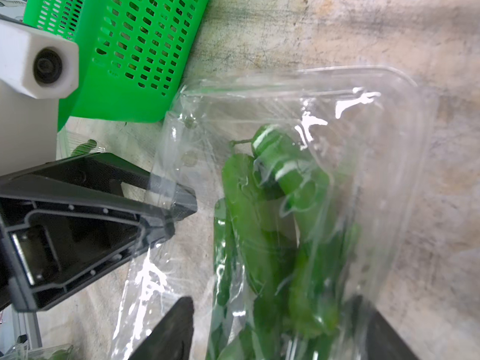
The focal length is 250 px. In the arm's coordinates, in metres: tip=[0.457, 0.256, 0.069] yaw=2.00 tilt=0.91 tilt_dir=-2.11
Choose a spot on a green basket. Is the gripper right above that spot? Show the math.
Green basket: at (122, 4)
Spot straight below the gripper: (333, 292)
Gap right in the picture: about -0.117 m
Gap up in the picture: about 0.182 m
Picture right, in the arm's axes = (cos(yaw), sin(yaw)) = (cos(2.00), sin(2.00)) = (-0.416, 0.909)
Picture up, in the arm's axes = (-sin(yaw), cos(yaw)) = (-0.909, -0.416)
Move = gap right * picture right + gap up * picture up = -0.117 * (-0.416, 0.909) + 0.182 * (-0.909, -0.416) = (-0.117, -0.182) m
Target = tip + move = (0.457, 0.256) + (-0.117, -0.182) = (0.340, 0.074) m
Length of the move = sqrt((-0.117)^2 + (-0.182)^2) = 0.216 m
Lined up (within 0.02 m)? 0.216 >= 0.02, so no
